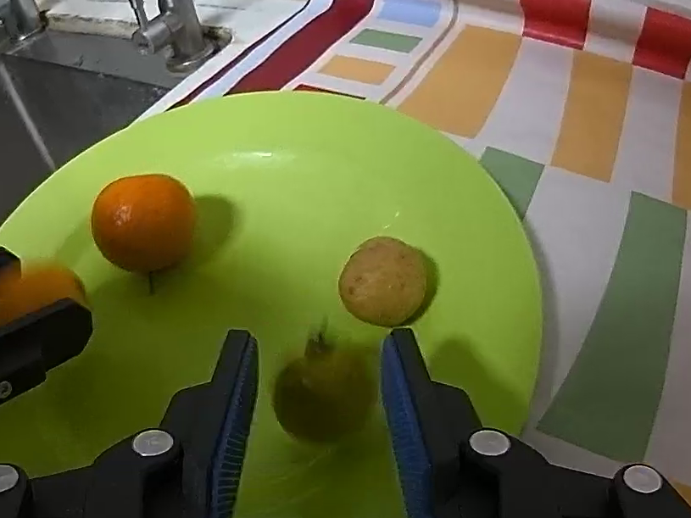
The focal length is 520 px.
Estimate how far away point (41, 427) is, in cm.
14.9
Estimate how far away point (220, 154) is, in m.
0.23
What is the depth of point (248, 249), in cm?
19.9
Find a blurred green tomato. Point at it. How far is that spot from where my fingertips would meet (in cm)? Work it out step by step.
Where the fingertips would meet: pixel (323, 347), depth ~ 12.9 cm
Blurred green tomato: pixel (325, 397), depth ~ 13.0 cm
Ahead = object depth - fingertip depth = 13.0 - 12.9 = 0.1 cm
Right of the fingertips ~ 0.0 cm
Down from the fingertips ~ 1.4 cm
Distance = sqrt(ahead**2 + right**2 + down**2) = sqrt(0.1**2 + 0.0**2 + 1.4**2) = 1.4 cm
